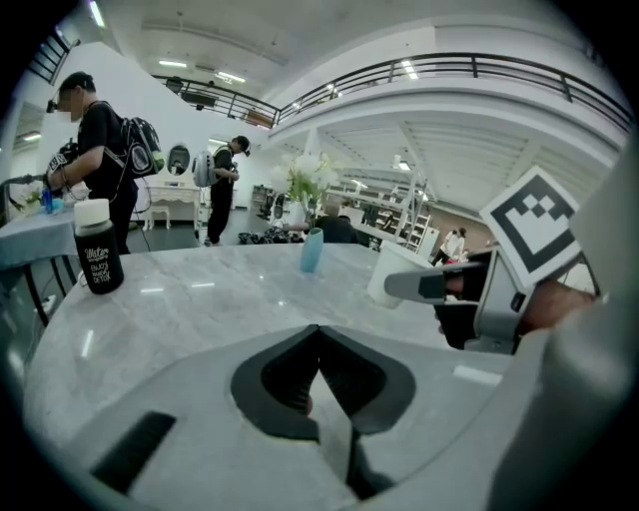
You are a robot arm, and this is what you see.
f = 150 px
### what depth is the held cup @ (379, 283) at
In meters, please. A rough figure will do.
0.18 m.

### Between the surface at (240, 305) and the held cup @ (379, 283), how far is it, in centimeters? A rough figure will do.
24 cm.

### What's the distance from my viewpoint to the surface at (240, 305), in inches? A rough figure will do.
10 in.

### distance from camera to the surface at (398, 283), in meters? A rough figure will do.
0.14 m.

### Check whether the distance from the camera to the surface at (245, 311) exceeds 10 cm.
Yep.

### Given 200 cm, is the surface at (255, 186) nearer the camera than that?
Nope.

